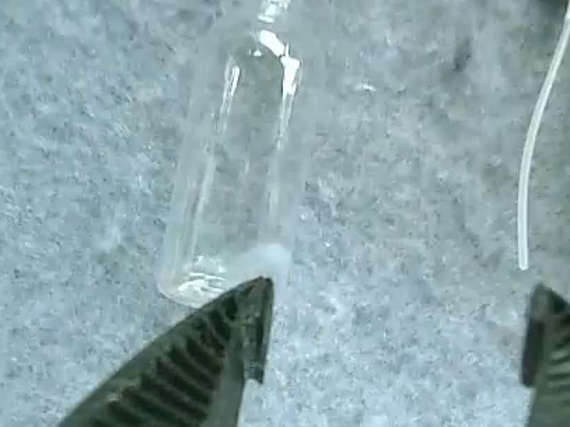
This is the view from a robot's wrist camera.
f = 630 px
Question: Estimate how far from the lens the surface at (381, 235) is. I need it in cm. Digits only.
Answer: 23.6

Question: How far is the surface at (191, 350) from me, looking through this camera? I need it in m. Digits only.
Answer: 0.107

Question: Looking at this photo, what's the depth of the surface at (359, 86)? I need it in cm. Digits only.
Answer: 22.9

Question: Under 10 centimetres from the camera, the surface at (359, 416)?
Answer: No.

